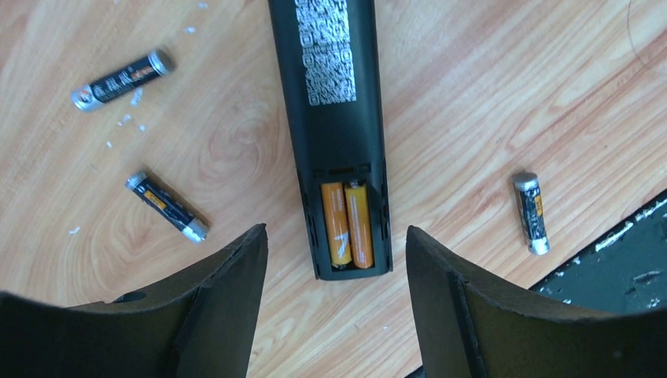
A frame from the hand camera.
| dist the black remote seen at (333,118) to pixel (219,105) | 53mm |
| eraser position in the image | Can't see any eraser |
